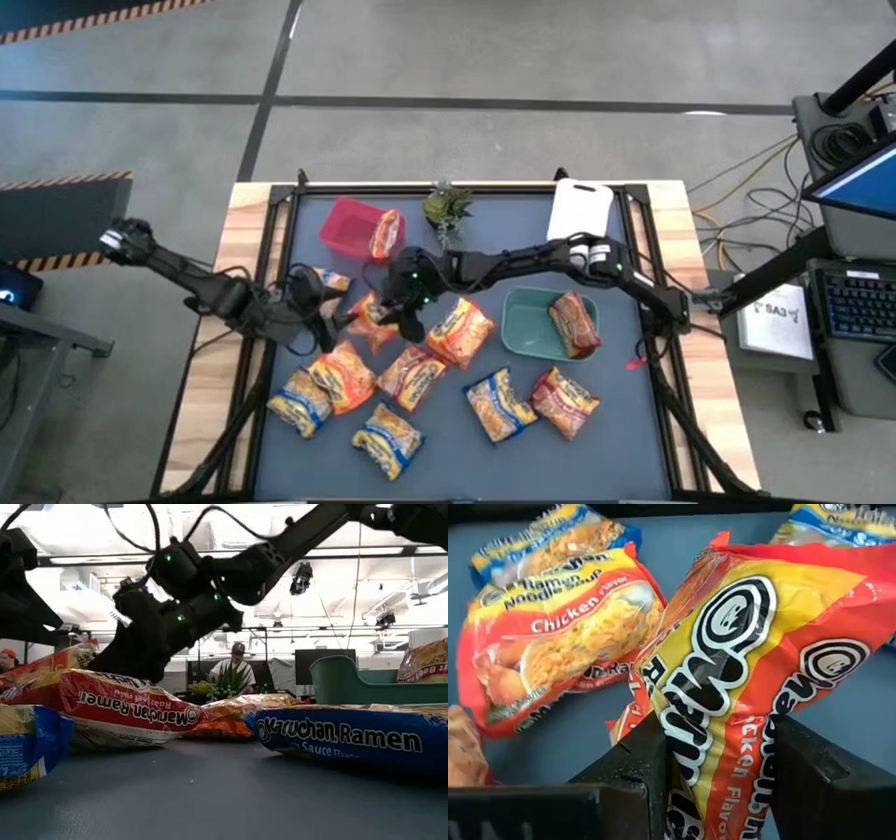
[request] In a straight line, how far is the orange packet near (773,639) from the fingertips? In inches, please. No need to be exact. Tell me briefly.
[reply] My estimate: 2 inches.
